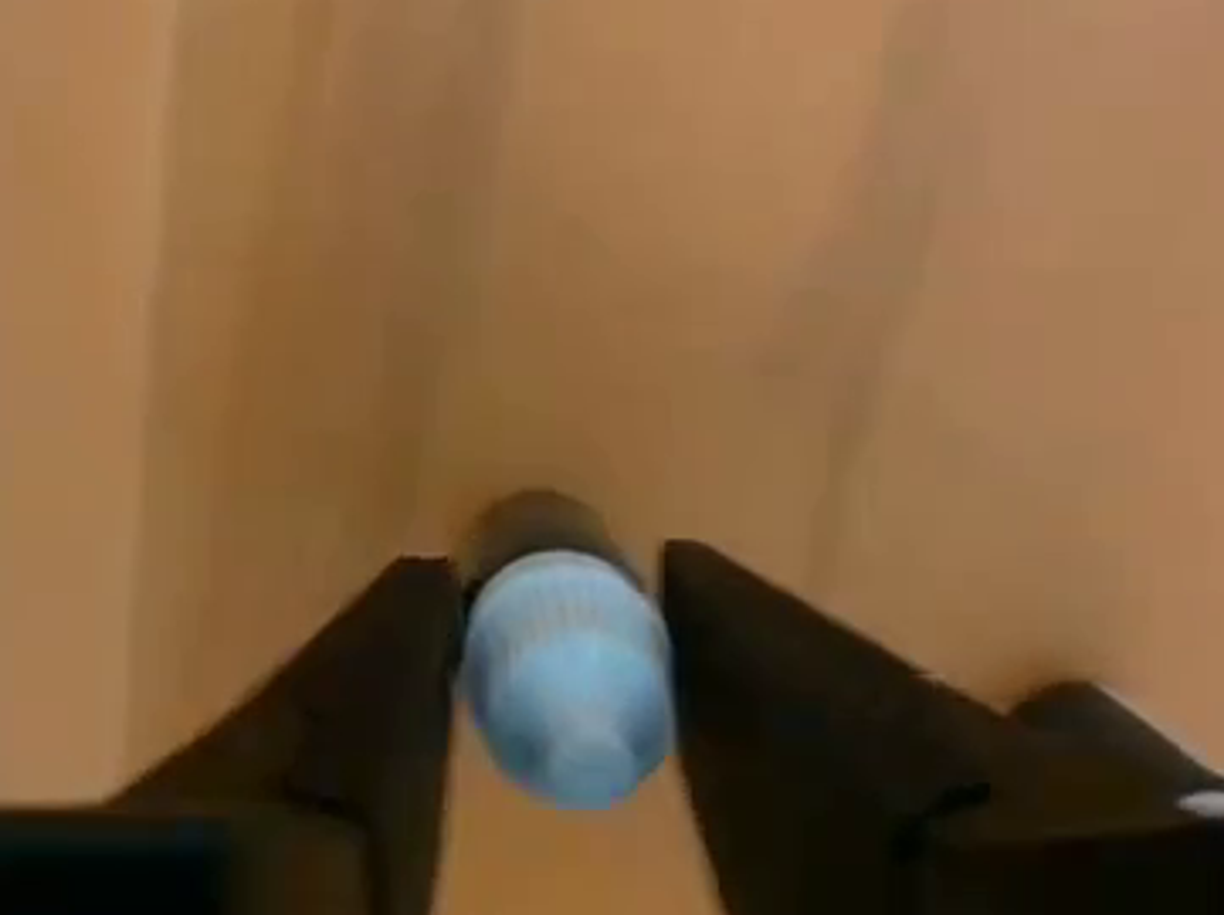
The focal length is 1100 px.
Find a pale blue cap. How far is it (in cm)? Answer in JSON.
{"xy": [571, 669], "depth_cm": 8.5}
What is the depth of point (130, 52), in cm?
10.7
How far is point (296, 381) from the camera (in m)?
0.114
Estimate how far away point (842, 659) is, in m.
0.078
